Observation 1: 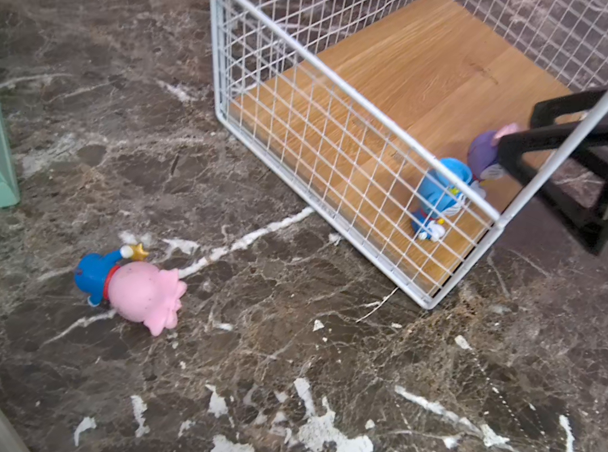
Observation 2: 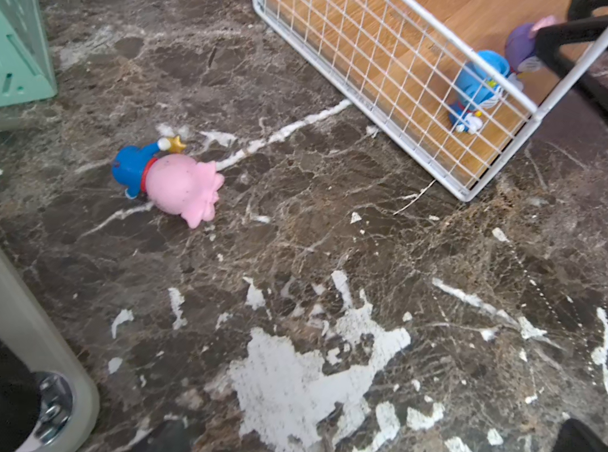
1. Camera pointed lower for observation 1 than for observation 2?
No
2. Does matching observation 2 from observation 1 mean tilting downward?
Yes
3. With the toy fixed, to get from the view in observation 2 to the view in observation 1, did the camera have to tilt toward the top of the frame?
Yes
